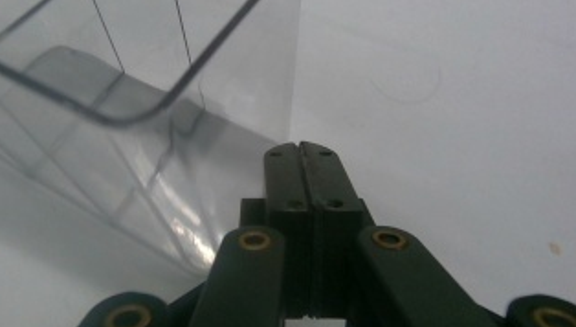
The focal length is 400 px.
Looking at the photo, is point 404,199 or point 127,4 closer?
point 404,199

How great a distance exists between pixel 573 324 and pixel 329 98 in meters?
0.129

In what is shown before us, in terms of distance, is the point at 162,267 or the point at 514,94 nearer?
the point at 162,267

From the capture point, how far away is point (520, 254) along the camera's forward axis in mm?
143

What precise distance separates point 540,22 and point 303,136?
0.137m

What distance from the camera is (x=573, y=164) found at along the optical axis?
0.531ft

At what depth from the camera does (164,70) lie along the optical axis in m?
0.180

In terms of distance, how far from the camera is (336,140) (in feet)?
0.537

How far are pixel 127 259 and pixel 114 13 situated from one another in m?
0.131

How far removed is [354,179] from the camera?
155 millimetres

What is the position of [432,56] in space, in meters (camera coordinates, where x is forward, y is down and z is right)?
(0.189, -0.050, 0.067)

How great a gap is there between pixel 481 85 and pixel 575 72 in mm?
44

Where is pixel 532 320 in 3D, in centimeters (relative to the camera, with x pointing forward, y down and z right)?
(5.8, 2.2, 3.4)

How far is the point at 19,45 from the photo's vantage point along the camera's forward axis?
186mm

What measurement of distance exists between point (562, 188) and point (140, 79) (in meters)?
0.178

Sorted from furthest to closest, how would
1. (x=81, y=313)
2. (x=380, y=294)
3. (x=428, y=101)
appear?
(x=428, y=101) → (x=81, y=313) → (x=380, y=294)

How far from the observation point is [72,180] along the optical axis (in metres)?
0.146

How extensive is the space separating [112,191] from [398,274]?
0.114 meters

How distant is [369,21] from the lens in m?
0.200

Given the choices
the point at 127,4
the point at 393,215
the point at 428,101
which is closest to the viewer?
the point at 393,215

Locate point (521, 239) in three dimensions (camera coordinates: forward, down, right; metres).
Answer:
(0.145, 0.027, 0.082)

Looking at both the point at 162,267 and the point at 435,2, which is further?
the point at 435,2

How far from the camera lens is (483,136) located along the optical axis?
0.167 m
